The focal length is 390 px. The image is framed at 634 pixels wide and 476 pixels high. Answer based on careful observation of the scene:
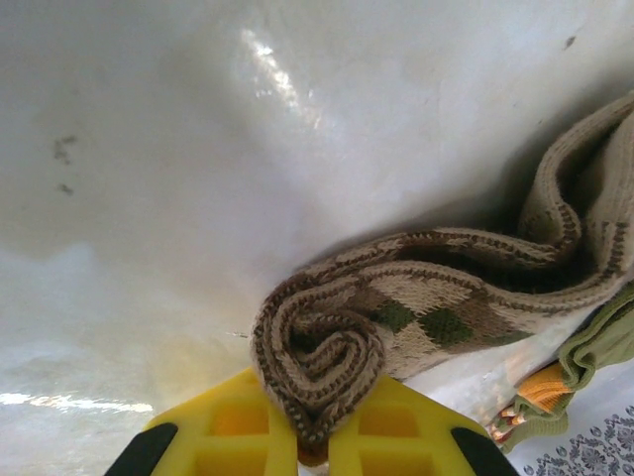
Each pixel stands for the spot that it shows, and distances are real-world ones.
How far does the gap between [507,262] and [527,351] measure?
0.543ft

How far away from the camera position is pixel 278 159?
5.9cm

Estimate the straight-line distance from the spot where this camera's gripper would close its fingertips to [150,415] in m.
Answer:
0.04

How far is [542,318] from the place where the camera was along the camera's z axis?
0.08m

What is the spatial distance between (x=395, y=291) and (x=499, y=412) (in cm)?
32.0

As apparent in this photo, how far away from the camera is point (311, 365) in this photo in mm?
79

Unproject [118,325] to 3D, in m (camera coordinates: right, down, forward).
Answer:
(-0.035, 0.015, 0.071)

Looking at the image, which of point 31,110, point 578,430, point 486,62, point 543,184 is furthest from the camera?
point 578,430

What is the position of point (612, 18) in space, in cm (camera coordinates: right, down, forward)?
(5.2, -3.8, 6.6)

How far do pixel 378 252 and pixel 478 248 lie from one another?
0.02 m

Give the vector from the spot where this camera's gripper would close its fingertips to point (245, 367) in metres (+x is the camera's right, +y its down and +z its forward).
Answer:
(-0.018, -0.002, 0.006)

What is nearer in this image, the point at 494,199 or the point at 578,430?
the point at 494,199

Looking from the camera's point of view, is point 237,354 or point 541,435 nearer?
point 237,354

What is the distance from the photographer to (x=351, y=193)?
7.1 cm

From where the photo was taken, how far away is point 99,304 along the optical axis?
6.5 cm

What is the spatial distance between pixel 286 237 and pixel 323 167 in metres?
0.01

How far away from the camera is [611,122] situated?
7.8cm

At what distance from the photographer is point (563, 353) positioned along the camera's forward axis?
0.791 ft

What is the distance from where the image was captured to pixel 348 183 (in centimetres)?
6.9

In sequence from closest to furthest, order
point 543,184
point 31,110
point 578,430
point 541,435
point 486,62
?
point 31,110, point 486,62, point 543,184, point 541,435, point 578,430

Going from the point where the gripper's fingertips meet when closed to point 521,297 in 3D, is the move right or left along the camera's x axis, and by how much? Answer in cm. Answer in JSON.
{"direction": "right", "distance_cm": 4.1}

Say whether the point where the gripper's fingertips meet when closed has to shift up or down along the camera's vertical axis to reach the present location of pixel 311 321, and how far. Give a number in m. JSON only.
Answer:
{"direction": "up", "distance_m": 0.018}

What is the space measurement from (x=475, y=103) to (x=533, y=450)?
2.413ft

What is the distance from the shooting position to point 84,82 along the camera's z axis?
4.2 centimetres

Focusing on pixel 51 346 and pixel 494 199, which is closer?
pixel 51 346

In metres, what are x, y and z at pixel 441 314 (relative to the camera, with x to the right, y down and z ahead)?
(0.028, 0.016, 0.083)

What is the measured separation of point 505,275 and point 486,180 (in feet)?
0.07
